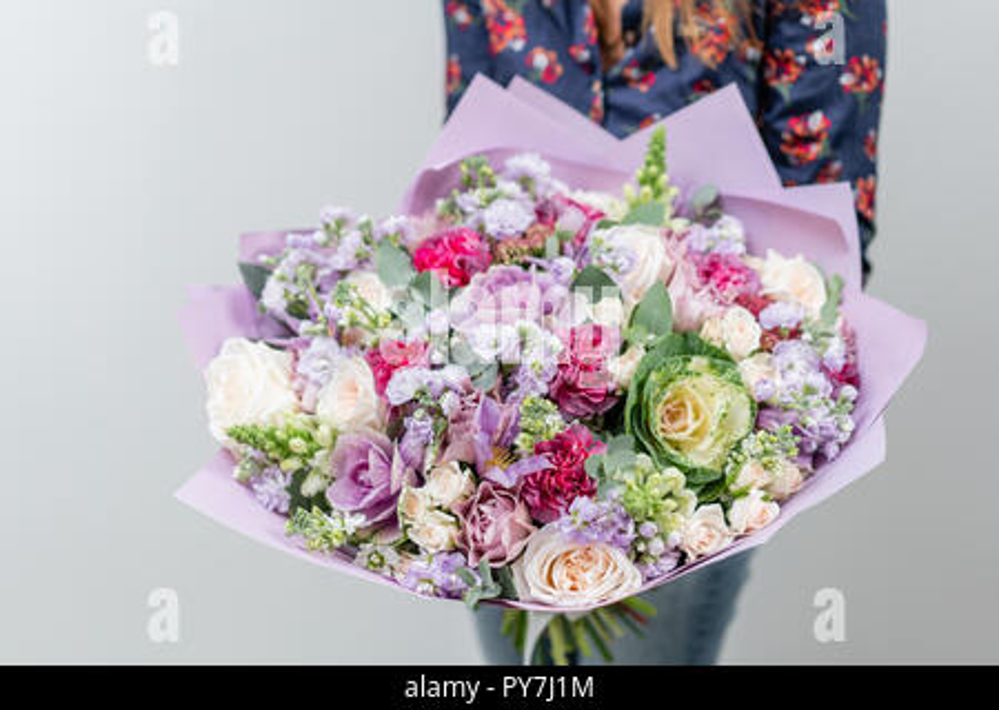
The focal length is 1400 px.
### am i right that the pink carnation at (587,371) is further from camera than the pink wrapping paper
No

### Could you estimate how much farther the spot at (69,531) is from the camera than the spot at (267,398)?
619 mm

### In this picture, how far from the camera is the red carnation at (562,473)?
901 mm

### depth from camera for the bouquet of flowers at (547,373)
912 mm

### depth from camera for the spot at (418,473)
933 mm

### Kindly provide the distance between the pink carnation at (587,371) and the pink wrapping paper at (611,165).
233 mm

